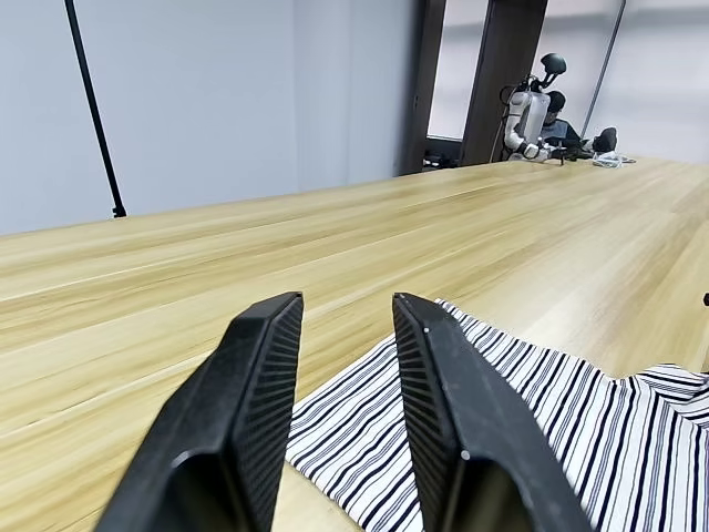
the point at x=199, y=290 camera distance:
475 millimeters.
point-to-point distance the point at x=634, y=211–the point at x=557, y=438:
943 millimeters.
depth reading for the point at x=557, y=438:
280 millimeters.
depth reading for the point at x=384, y=392:
325 millimeters.
closer: the point at x=204, y=231 or the point at x=392, y=212:
The point at x=204, y=231.
the point at x=634, y=211 vs the point at x=80, y=256 closest:
The point at x=80, y=256.
Euclidean distance the point at x=199, y=290 to the point at x=80, y=256:
244 millimeters.
